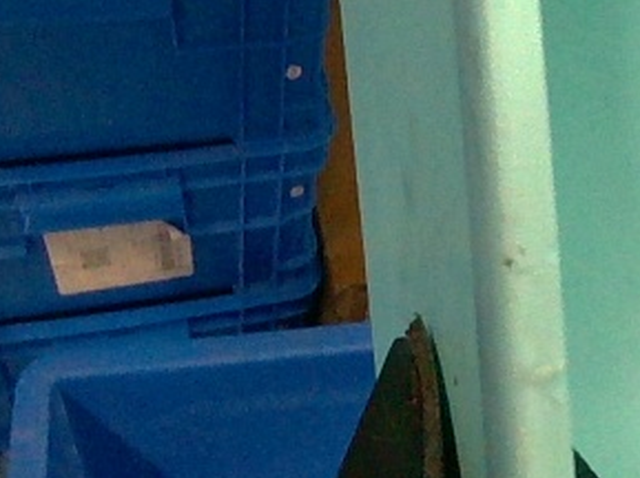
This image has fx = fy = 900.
Give the 3D coordinates of the white label relative to the camera origin, in inches, with the axis convention x forward, y left, z up.

(24.6, 6.1, -2.2)

